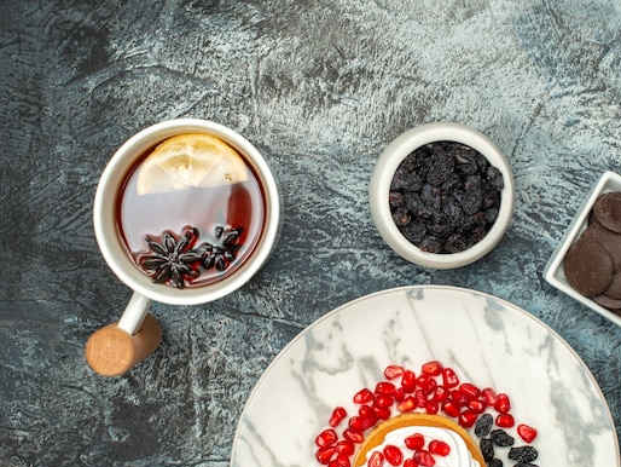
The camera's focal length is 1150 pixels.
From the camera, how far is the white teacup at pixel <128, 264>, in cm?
It's about 55.7 centimetres away.
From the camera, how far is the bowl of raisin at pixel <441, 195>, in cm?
It's about 58.9 centimetres away.
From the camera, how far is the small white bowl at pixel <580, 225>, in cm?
It's about 60.9 centimetres away.
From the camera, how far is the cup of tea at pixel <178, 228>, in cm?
It's about 58.2 centimetres away.
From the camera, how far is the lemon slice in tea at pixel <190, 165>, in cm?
It's about 56.8 centimetres away.
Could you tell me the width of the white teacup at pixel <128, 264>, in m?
Probably around 0.084 metres.
